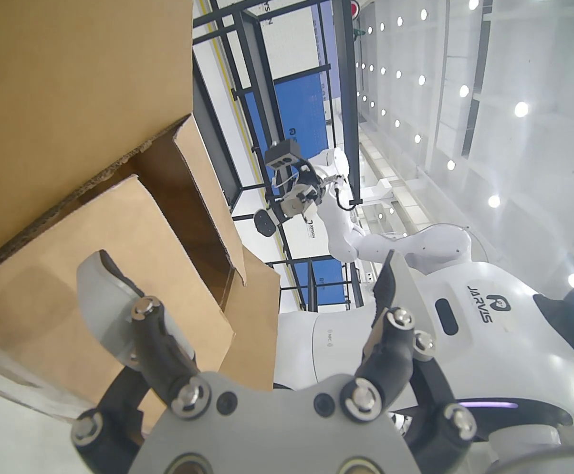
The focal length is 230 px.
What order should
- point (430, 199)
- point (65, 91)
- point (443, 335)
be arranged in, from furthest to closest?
point (430, 199), point (443, 335), point (65, 91)

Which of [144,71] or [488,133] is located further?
[488,133]

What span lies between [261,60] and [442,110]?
484.2cm

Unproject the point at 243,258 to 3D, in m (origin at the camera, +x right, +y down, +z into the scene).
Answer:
(-0.074, 0.035, 0.384)

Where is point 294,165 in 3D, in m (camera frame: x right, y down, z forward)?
(0.014, -0.143, 0.459)

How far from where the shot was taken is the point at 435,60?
4.085m

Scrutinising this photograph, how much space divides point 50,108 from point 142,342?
0.130 m

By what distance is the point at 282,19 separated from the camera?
7.220 ft

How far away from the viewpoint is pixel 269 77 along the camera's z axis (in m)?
1.049

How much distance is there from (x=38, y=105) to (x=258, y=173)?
11.083ft

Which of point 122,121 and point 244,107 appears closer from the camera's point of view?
point 122,121

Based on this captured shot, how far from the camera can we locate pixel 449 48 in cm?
380.6

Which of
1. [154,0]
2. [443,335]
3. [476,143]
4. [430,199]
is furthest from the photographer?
[430,199]

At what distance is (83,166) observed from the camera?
0.135m

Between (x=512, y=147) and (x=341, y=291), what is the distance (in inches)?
137.55

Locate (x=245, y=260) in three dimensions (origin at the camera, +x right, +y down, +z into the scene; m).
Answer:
(-0.076, 0.043, 0.419)

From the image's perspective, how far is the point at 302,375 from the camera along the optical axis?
1.568 feet

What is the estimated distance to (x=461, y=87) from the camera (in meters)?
3.855

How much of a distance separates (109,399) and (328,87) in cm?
303.3

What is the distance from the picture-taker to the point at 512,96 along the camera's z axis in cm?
320.9

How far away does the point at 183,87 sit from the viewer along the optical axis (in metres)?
0.246

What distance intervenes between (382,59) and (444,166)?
114.01 inches

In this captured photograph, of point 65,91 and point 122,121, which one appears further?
point 122,121
